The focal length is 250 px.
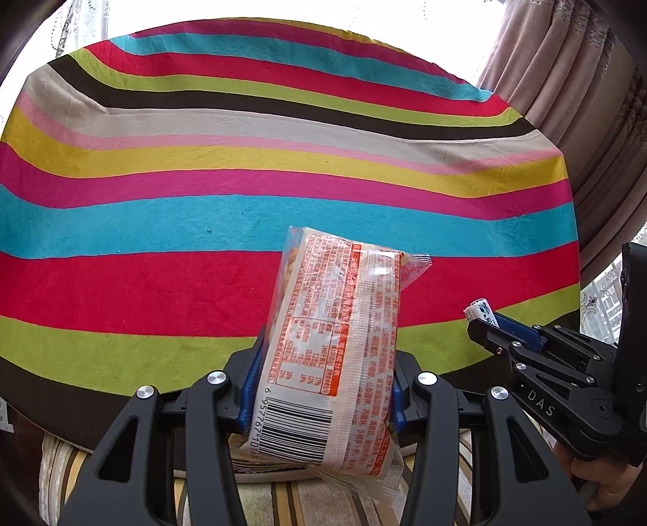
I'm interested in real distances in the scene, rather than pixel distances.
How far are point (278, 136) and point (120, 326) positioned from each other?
0.270m

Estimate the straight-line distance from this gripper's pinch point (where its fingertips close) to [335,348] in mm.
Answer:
49

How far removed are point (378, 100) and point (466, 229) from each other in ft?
0.949

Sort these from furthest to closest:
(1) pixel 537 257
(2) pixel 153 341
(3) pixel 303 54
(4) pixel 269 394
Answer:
(3) pixel 303 54
(1) pixel 537 257
(2) pixel 153 341
(4) pixel 269 394

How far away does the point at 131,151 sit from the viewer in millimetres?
206

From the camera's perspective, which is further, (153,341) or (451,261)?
(451,261)

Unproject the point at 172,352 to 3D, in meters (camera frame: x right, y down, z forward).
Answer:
(-0.097, 0.053, 0.132)

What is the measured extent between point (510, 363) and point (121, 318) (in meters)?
0.259

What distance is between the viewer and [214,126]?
0.848 ft

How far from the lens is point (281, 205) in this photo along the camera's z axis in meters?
0.220

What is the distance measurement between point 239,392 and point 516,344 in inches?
6.44

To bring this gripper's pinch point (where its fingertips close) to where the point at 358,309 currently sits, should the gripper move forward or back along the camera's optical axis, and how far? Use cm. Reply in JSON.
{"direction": "back", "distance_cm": 4.0}

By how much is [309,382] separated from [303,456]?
2.6cm

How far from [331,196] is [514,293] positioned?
24.8 centimetres

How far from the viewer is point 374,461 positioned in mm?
66

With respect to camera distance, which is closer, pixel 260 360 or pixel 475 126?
pixel 260 360

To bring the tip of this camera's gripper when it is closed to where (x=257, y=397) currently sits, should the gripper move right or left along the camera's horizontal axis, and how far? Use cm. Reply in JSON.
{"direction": "left", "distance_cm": 2.2}

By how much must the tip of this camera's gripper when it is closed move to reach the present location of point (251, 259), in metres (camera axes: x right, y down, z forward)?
(-0.055, -0.043, 0.052)

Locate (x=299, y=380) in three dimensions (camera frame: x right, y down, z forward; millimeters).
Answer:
(-8, 36, 75)

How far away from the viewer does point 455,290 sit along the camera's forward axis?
217 millimetres

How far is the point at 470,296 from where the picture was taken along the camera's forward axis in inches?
8.56

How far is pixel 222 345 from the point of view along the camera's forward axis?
144 millimetres

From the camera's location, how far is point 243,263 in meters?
0.179

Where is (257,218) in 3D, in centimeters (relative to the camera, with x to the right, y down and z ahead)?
(-5.7, -4.4, 20.5)

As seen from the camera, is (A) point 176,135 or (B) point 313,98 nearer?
(A) point 176,135

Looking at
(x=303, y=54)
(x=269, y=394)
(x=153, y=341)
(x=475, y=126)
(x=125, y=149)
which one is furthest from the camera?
(x=475, y=126)

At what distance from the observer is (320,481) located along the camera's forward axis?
0.110 meters
